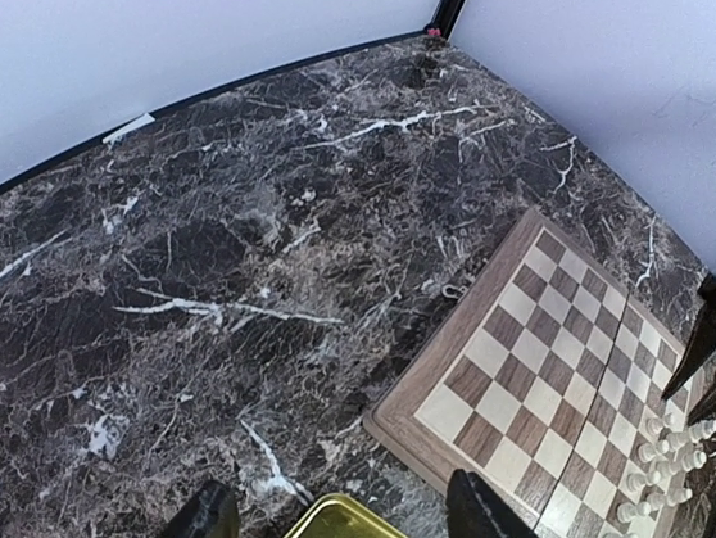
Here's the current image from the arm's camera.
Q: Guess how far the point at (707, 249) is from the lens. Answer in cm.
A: about 58.6 centimetres
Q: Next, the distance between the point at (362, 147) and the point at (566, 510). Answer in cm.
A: about 38.5 centimetres
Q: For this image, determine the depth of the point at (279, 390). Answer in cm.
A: about 28.9 centimetres
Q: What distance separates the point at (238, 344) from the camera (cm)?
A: about 29.9 centimetres
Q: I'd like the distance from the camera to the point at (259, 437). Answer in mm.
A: about 269 millimetres
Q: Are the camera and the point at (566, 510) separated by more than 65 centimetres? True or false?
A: false
